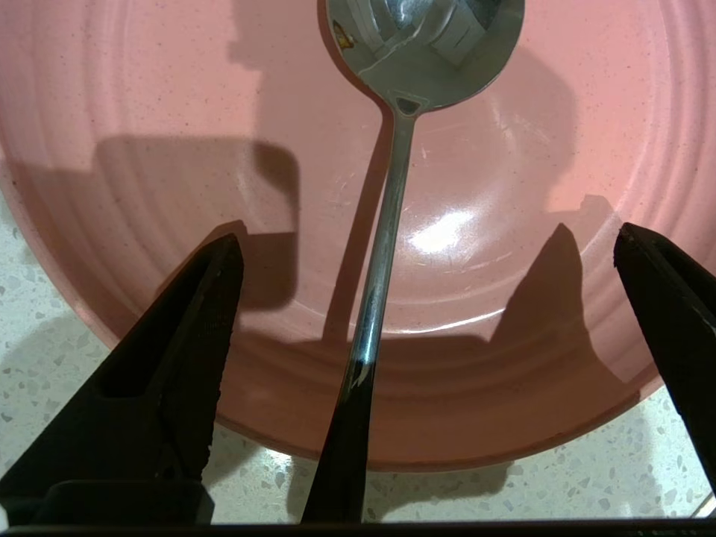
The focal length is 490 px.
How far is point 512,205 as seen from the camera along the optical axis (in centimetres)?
13.7

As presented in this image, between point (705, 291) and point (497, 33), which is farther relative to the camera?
point (497, 33)

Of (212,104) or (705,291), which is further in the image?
(212,104)

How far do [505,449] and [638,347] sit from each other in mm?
45

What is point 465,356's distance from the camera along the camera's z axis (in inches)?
5.27

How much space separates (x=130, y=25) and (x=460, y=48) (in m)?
0.08

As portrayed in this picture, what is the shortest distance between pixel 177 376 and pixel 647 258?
8.6 cm

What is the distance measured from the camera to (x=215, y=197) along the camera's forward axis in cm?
12.8

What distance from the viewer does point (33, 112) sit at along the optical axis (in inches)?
4.38

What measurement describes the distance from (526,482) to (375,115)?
0.12m

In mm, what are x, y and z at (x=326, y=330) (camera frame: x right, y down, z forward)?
(-9, 17, 133)

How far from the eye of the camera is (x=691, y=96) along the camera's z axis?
133mm

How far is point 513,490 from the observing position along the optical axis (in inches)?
5.71

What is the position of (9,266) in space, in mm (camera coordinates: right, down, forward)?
(-92, 0, 132)

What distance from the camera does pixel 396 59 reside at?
0.384 feet

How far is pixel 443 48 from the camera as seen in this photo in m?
0.12

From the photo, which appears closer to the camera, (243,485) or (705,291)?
(705,291)

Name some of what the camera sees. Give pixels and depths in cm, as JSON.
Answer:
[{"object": "plate", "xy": [130, 148], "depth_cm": 12.3}, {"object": "spoon", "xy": [383, 224], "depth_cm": 12.2}]
